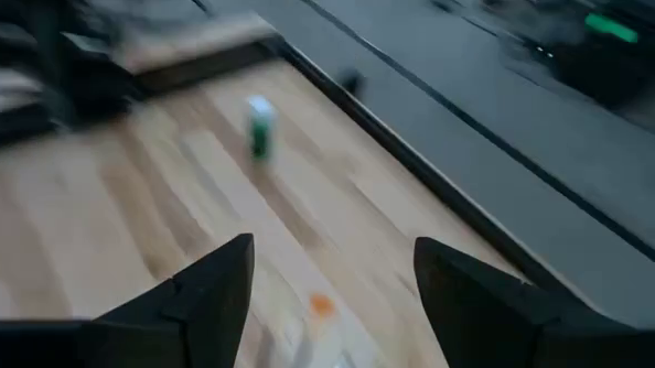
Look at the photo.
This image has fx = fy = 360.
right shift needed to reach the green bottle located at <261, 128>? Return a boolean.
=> False
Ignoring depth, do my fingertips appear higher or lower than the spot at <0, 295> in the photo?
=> The fingertips are higher in the photo.
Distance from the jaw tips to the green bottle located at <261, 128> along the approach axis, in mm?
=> It's 403mm.
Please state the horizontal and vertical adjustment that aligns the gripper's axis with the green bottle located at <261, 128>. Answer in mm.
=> You'd move 69mm left and 41mm down.
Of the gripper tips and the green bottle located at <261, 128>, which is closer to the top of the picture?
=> The green bottle located at <261, 128> is nearer the top of the picture than the gripper tips.
